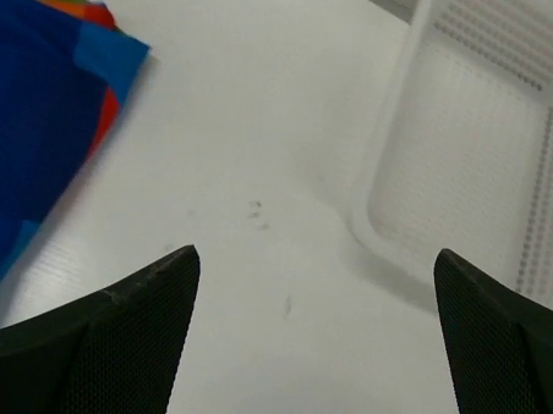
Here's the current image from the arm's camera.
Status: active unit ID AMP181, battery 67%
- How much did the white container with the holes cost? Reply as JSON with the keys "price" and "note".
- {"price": null, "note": "The price can't be told from the photo."}
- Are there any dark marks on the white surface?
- Yes, there are a few small dark marks on it.
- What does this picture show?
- A slightly blurry view of a white surface with a blue cloth-like item with red and orange parts on the left, a white perforated tray or basket on the right, and two dark gripper fingers at the bottom.
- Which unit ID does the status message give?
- The unit ID is AMP181.
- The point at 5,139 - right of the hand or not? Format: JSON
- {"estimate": false}
